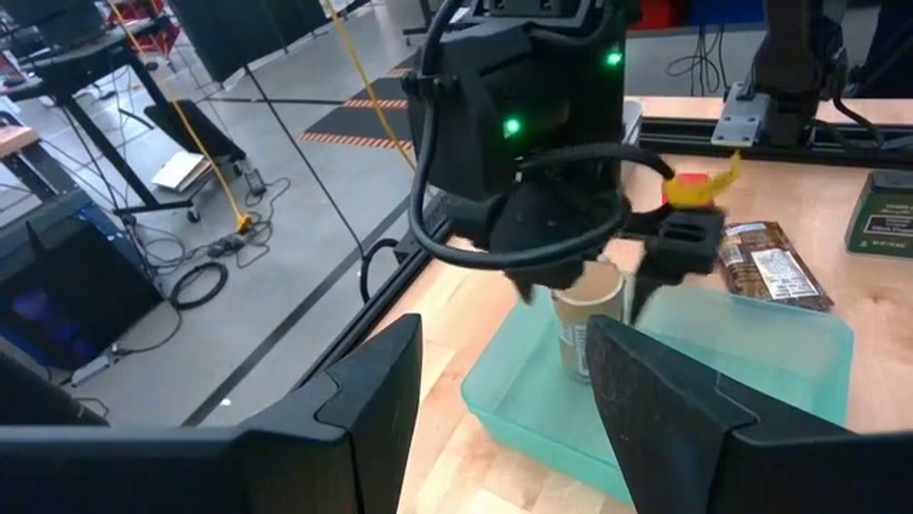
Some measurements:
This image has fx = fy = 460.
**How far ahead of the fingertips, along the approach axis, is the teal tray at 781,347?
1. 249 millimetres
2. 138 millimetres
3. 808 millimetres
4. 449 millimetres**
1

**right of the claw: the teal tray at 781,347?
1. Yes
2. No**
1

